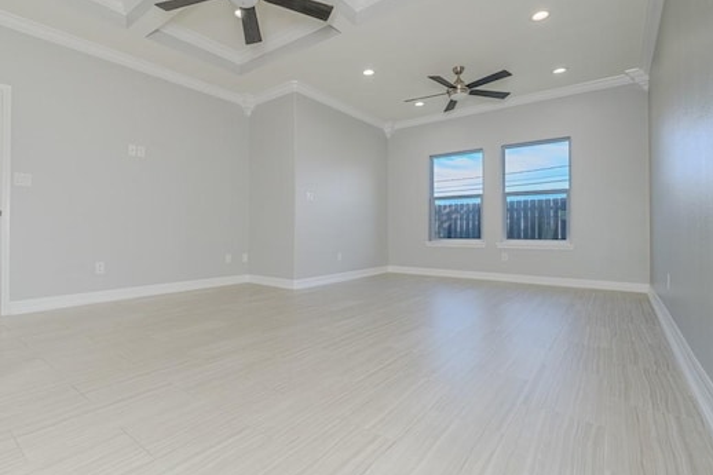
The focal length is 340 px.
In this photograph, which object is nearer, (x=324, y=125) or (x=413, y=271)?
(x=324, y=125)

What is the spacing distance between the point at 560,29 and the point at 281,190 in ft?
12.2

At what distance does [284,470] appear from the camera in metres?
1.17

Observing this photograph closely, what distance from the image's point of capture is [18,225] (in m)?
3.04

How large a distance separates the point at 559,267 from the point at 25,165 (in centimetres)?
672

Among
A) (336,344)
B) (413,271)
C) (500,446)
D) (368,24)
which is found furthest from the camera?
(413,271)

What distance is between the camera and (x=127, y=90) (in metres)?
3.81

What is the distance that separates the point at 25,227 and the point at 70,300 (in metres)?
0.86

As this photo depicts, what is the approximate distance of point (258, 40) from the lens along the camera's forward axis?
3.06m

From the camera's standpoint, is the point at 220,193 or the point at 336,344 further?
the point at 220,193

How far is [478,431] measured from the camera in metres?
1.46

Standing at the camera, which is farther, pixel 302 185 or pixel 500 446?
pixel 302 185

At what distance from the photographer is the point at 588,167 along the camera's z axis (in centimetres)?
507

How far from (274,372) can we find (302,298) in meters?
2.19

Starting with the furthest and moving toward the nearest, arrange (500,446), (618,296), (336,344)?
1. (618,296)
2. (336,344)
3. (500,446)

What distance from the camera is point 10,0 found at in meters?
2.69

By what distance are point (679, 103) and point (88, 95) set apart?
5.33 meters

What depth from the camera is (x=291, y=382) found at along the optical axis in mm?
1854

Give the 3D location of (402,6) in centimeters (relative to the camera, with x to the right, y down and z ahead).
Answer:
(40, -209, 301)

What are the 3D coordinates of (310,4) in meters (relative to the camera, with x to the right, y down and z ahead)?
(-0.38, -1.87, 2.62)

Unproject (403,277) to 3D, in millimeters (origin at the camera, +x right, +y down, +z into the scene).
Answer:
(796, 681, 6071)

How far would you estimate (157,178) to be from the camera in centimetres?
414

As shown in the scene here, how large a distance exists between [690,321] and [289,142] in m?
4.33
